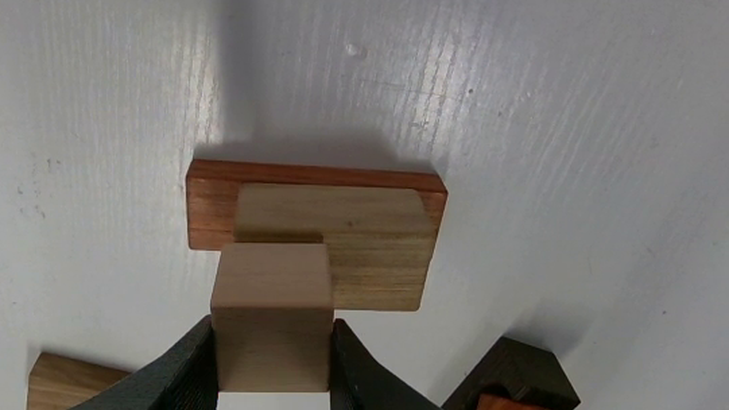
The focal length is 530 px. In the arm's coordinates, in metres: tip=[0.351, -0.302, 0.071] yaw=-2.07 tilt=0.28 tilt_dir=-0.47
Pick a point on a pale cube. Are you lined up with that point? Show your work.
Pale cube: at (272, 329)
Where the gripper would land: (274, 327)
Offset right in the picture ~ 0.001 m
Offset up in the picture ~ 0.013 m
Picture right, in the arm's axes = (cos(yaw), sin(yaw)) = (cos(-2.07), sin(-2.07)) = (-0.479, -0.878)
Picture up, in the arm's axes = (-sin(yaw), cos(yaw)) = (0.878, -0.479)
Move = offset right * picture right + offset up * picture up = 0.001 * (-0.479, -0.878) + 0.013 * (0.878, -0.479) = (0.011, -0.007) m
Goal = tip + move = (0.351, -0.302) + (0.011, -0.007) = (0.362, -0.309) m
Distance to move = sqrt(0.011**2 + (-0.007)**2) = 0.013 m
Lined up (within 0.02 m)? 0.013 < 0.02, so yes
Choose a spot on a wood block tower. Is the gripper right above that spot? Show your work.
Wood block tower: at (318, 186)
Where the gripper would land: (274, 327)
Offset right in the picture ~ 0.013 m
Offset up in the picture ~ 0.022 m
Picture right, in the arm's axes = (cos(yaw), sin(yaw)) = (cos(-2.07), sin(-2.07)) = (-0.479, -0.878)
Picture up, in the arm's axes = (-sin(yaw), cos(yaw)) = (0.878, -0.479)
Move = offset right * picture right + offset up * picture up = 0.013 * (-0.479, -0.878) + 0.022 * (0.878, -0.479) = (0.013, -0.022) m
Goal = tip + move = (0.351, -0.302) + (0.013, -0.022) = (0.364, -0.324) m
Distance to move = sqrt(0.013**2 + (-0.022)**2) = 0.026 m
Lined up (within 0.02 m)? 0.026 >= 0.02, so no
